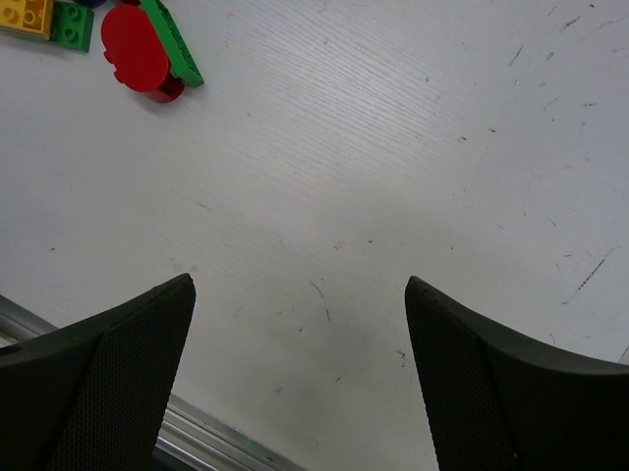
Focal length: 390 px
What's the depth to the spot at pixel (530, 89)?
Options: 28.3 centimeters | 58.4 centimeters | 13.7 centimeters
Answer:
28.3 centimeters
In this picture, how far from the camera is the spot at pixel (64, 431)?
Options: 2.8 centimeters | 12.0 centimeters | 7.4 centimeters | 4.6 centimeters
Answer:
7.4 centimeters
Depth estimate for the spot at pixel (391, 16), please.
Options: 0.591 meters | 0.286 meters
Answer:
0.286 meters
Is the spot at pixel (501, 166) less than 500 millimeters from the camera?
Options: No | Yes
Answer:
Yes
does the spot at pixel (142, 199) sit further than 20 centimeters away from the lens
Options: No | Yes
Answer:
Yes
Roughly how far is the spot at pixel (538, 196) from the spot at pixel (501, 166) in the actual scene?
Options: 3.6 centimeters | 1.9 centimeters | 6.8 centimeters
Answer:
3.6 centimeters
